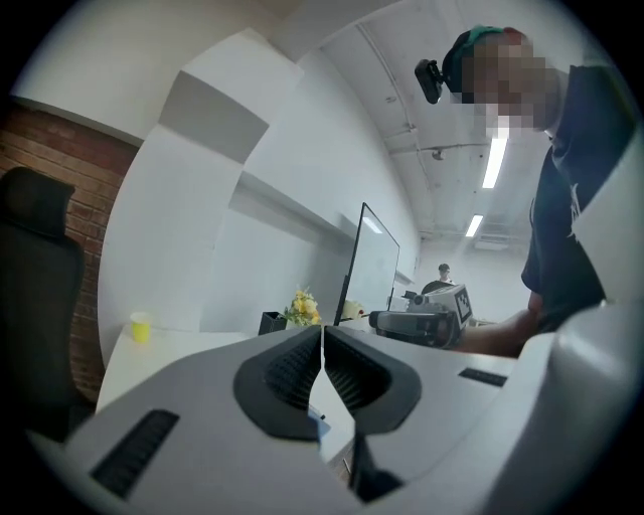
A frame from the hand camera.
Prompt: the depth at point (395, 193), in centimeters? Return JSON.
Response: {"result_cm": 235.2}

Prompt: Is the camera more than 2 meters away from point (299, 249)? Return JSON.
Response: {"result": false}

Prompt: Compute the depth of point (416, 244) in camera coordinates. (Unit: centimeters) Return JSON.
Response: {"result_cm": 420.1}

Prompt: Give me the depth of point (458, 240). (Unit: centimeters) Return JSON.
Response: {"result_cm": 402.9}

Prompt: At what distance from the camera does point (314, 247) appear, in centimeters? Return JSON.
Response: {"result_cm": 119.2}

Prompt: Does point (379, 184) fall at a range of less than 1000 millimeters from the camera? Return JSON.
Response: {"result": false}

